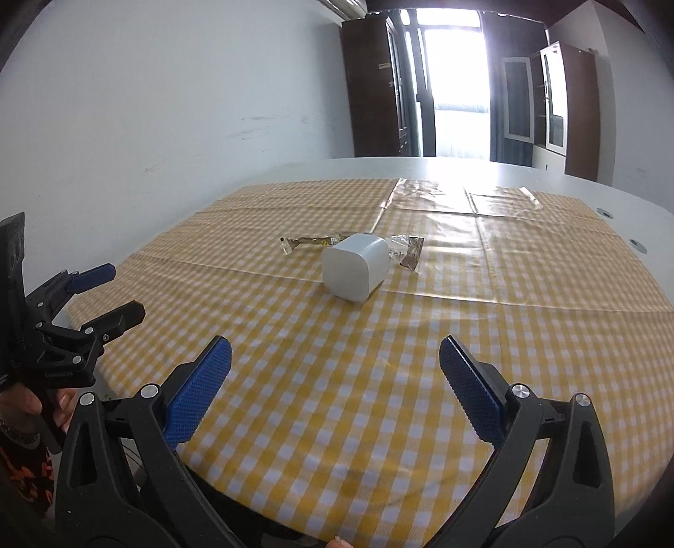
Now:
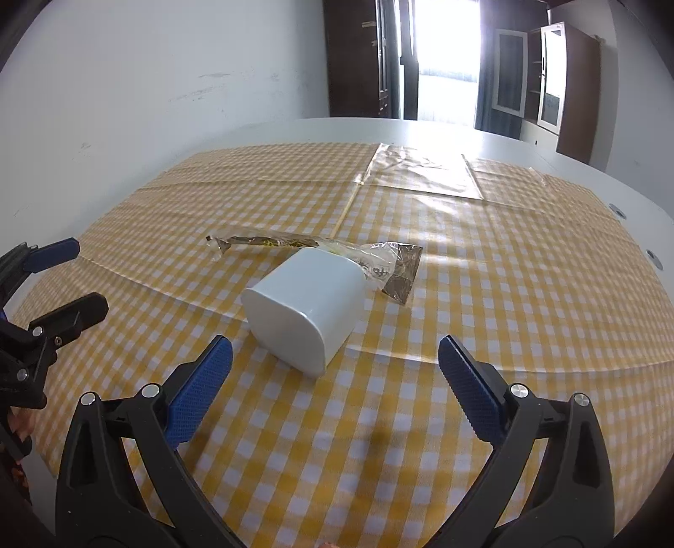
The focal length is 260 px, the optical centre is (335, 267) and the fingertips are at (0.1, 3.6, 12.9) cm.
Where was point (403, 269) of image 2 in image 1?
[413, 251]
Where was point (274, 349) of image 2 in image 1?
[336, 291]
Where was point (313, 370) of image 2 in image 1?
[361, 299]
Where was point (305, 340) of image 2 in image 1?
[358, 272]
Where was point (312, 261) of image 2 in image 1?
[360, 239]
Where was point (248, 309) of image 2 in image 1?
[325, 261]
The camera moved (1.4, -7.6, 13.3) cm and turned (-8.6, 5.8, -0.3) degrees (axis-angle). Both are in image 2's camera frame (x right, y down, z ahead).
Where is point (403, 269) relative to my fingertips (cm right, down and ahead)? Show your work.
Same point in image 1: (413, 251)
Lens distortion: small
With the camera's turn undone = (413, 251) rotated by (8.6, -5.8, 0.3) degrees = (386, 212)
Parallax in y = 212 - 269 = -57 px
Pixels from centre = 212 - 267 = -55 px
Depth = (focal length · move down - pixels from centre · move ahead) / parallax = (260 · (-7.6) - (-55) · 13.3) / (-57) = (-1976 - (-731.5)) / (-57) = -1244.5 / (-57) = 21.8 cm
Right of the camera ≈ 5.9 cm
Down from the camera ≈ 0.2 cm
Offset = (right, down, depth) - fingertips = (5.9, 0.2, 21.8) - (0.1, 3.6, 12.9) = (5.8, -3.4, 8.9) cm
Would the fingertips close on that exact spot? no
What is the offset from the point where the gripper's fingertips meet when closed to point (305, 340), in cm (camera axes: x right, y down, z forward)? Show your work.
Same point in image 1: (358, 272)
Lens distortion: small
With the camera's turn undone = (358, 272) rotated by (8.6, -5.8, 0.3) degrees = (332, 233)
Parallax in y = 233 - 340 = -107 px
Pixels from centre = 233 - 267 = -34 px
Depth = (focal length · move down - pixels from centre · move ahead) / parallax = (260 · (-7.6) - (-34) · 13.3) / (-107) = (-1976 - (-452.2)) / (-107) = -1523.8 / (-107) = 14.2 cm
Right of the camera ≈ -1.7 cm
Down from the camera ≈ 4.2 cm
Offset = (right, down, depth) - fingertips = (-1.7, 4.2, 14.2) - (0.1, 3.6, 12.9) = (-1.8, 0.6, 1.3) cm
Would the fingertips close on that exact spot? maybe
